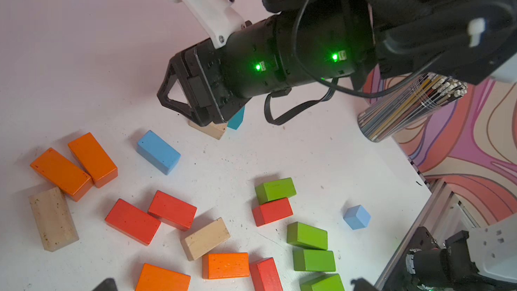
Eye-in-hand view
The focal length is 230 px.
Q: Confirm or deny: the light blue wooden brick at column 154, row 148 is wider than 2 centimeters.
A: yep
Q: the light blue wooden brick at column 154, row 148 vs the orange brick at column 51, row 164, which is further away
A: light blue wooden brick
Q: Actual length of the plain wooden block at column 54, row 221, please. Report lengths in centimetres. Number only.
A: 6.2
Q: How long is the light blue wooden brick at column 154, row 148 in reality in centimetres? Number only.
A: 6.0
